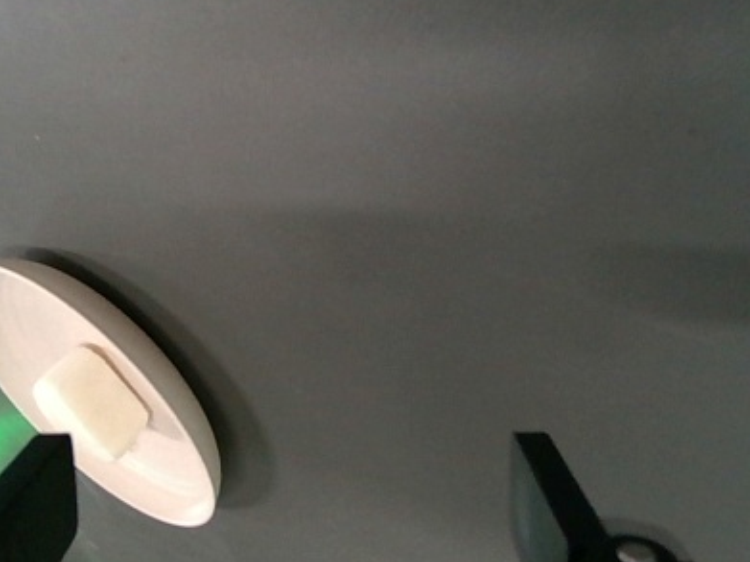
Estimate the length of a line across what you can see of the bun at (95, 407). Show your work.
Physical size ≈ 6.2 cm
Endpoints: (54, 366), (131, 444)
Size in the image = √((131 - 54)² + (444 - 366)²) = 110 px
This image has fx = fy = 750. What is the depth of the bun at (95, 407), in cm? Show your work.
Distance from the camera = focal length × physical size / size in the image = 750 × 6.2 / 110 = 42.3 cm
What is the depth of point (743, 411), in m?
0.208
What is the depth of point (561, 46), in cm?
17.8
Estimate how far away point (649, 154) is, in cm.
18.1
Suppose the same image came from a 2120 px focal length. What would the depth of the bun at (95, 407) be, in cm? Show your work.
Distance from the camera = focal length × physical size / size in the image = 2120 × 6.2 / 110 = 119.5 cm
